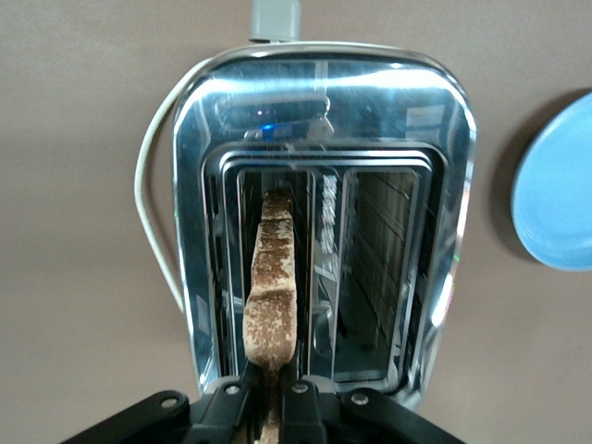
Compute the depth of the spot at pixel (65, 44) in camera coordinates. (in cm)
It's about 30.1 centimetres away.
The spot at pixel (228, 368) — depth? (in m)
Roughly 0.212 metres from the viewpoint.
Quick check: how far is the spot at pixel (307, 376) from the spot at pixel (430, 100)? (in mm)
Looks like 161 millimetres.
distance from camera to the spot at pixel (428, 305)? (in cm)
Close to 20.8 centimetres.
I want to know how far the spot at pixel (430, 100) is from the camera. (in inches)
I'd estimate 6.5 inches.
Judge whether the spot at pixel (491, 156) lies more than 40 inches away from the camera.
No.
